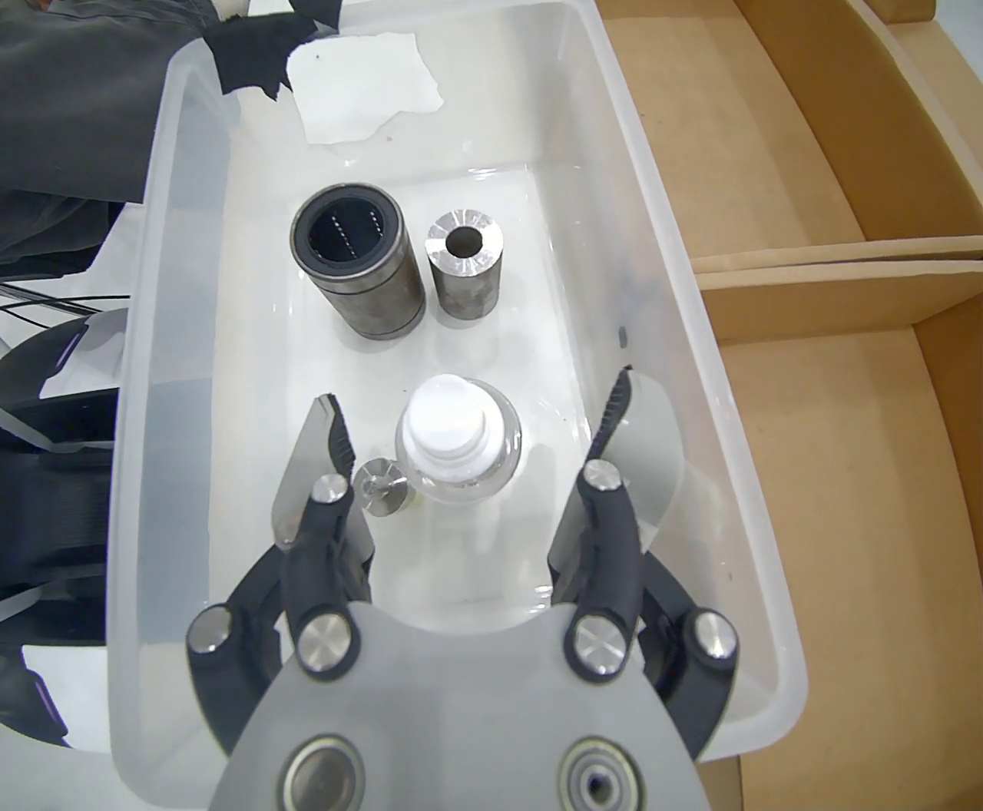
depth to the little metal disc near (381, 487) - 17 centimetres
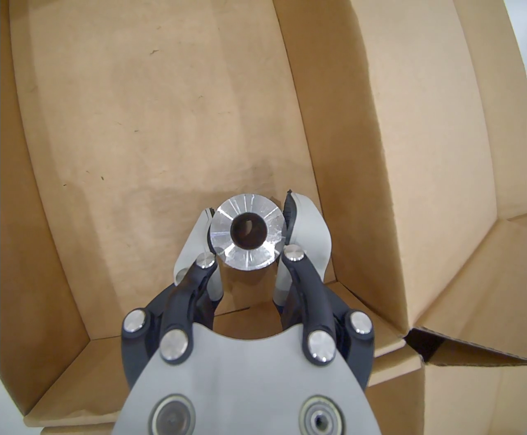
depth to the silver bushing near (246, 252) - 10 centimetres
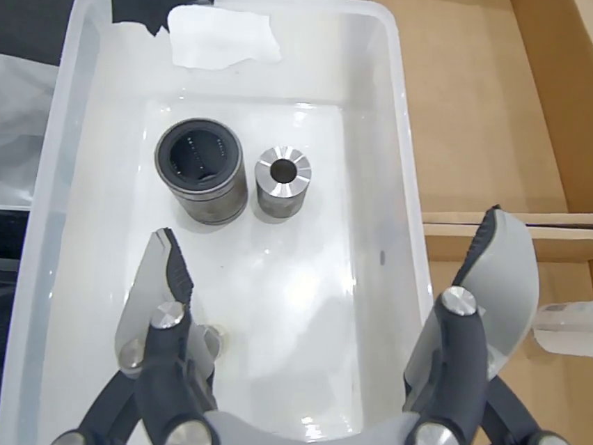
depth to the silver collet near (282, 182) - 24 centimetres
